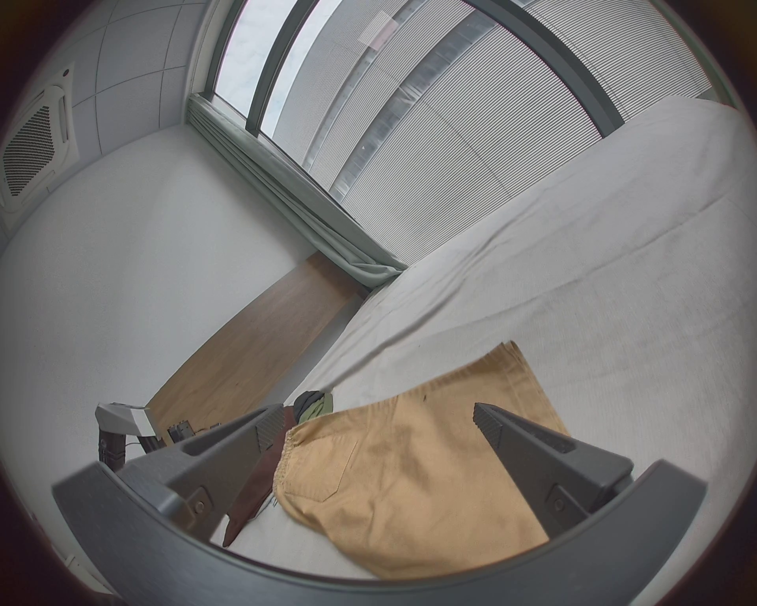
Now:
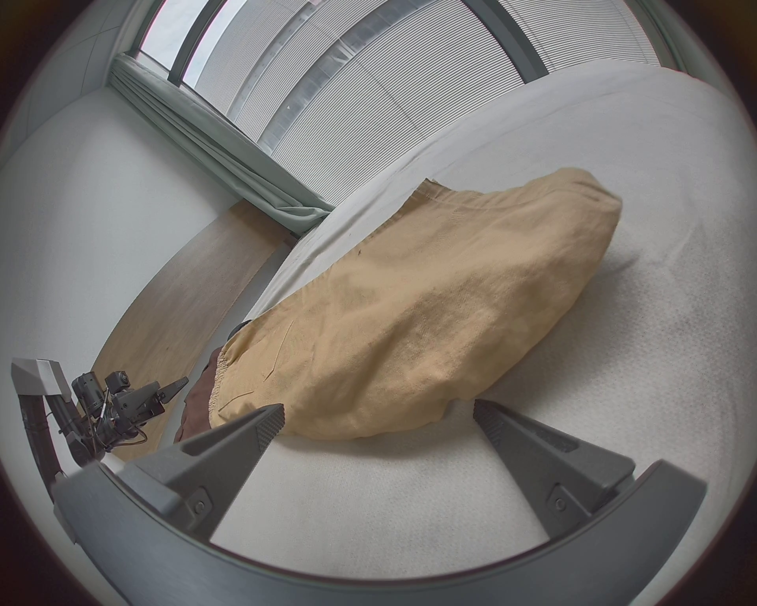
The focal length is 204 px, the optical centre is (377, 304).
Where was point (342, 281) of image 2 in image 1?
[404, 433]
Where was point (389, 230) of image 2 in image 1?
[456, 388]
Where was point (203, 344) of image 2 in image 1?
[270, 386]
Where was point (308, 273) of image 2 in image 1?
[375, 366]
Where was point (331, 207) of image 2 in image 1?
[404, 266]
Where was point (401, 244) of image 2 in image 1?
[462, 428]
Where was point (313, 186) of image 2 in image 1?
[386, 244]
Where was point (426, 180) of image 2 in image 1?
[501, 342]
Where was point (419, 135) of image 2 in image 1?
[493, 197]
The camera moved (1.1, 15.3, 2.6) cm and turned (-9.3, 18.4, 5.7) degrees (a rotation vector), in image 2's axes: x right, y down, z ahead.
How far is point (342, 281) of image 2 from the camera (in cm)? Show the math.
Match in image 1: (404, 433)
Lens distortion: too large to triangulate
Depth by eye ≈ 23.7 cm
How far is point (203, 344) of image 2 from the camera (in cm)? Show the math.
Match in image 1: (270, 386)
Lens distortion: too large to triangulate
Depth by eye ≈ 70.9 cm
